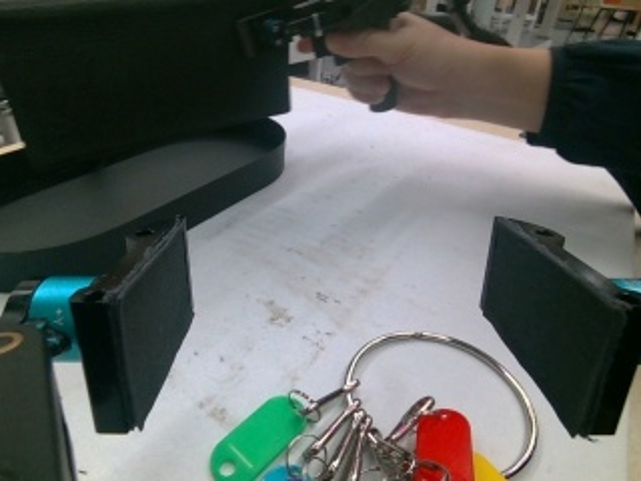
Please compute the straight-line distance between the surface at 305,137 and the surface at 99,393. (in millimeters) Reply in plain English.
The real-world distance between the surface at 305,137 and the surface at 99,393 is approximately 438 mm.
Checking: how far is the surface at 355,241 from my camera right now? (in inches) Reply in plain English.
The z-distance from the camera to the surface at 355,241 is 12.6 in.
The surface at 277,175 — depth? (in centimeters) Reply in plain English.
The z-distance from the camera to the surface at 277,175 is 39.2 cm.
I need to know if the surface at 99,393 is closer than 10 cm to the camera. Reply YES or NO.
YES
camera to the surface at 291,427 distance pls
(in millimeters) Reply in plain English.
The distance between the lens and the surface at 291,427 is 190 mm.
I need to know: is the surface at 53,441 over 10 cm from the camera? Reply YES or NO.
NO
